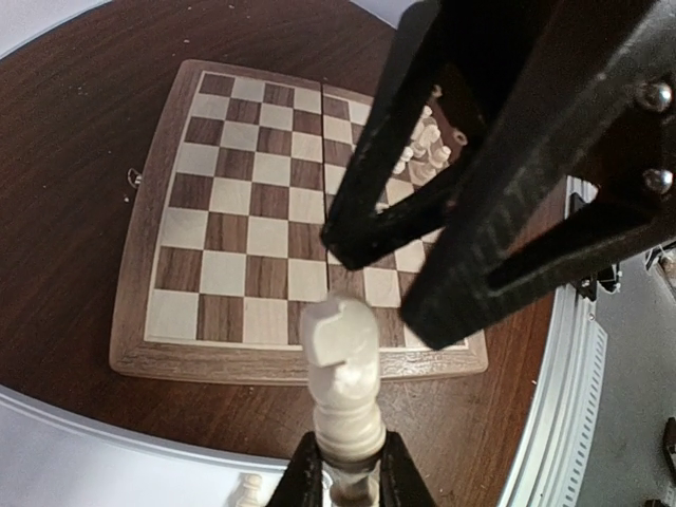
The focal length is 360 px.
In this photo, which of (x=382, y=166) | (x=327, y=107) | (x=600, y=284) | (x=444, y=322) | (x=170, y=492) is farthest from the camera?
(x=600, y=284)

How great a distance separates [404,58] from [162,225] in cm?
20.1

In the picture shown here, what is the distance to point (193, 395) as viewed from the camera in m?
0.210

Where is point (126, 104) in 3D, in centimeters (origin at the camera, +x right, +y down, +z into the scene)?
(-21.0, -15.1, 26.9)

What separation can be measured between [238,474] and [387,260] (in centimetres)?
19.2

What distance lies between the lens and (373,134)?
82mm

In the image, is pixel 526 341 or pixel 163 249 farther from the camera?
pixel 526 341

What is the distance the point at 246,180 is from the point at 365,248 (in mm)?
195

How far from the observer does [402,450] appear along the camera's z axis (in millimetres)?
78

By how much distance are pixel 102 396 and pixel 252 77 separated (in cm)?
30.2

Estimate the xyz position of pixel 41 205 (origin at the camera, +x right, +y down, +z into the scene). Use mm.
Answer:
(-242, -46, 207)

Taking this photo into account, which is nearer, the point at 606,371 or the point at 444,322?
the point at 444,322

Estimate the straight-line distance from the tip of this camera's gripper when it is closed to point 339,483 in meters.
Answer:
0.013

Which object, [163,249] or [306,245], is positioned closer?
[163,249]

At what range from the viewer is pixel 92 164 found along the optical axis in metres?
0.237

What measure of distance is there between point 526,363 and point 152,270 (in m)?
0.352

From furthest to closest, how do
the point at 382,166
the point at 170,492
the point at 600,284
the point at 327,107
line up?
the point at 600,284
the point at 327,107
the point at 170,492
the point at 382,166

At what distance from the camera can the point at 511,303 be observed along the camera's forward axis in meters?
0.063

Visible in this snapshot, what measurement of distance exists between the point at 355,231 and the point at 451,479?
0.263 meters

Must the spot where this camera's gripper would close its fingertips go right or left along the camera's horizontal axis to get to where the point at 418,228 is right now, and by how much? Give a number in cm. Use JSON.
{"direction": "right", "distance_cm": 1.9}

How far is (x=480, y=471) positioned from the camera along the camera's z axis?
26.4 centimetres

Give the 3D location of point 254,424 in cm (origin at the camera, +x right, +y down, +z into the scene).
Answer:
(-6.3, 10.8, 21.7)

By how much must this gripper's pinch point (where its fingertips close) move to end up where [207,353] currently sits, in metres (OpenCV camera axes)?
(-0.087, 0.002, 0.109)

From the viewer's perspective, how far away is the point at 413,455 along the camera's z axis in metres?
0.250

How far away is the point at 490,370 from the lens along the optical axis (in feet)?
1.018

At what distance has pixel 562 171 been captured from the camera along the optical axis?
4.8 cm

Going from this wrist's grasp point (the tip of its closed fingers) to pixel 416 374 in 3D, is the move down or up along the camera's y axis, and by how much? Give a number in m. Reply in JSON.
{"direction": "down", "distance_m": 0.029}
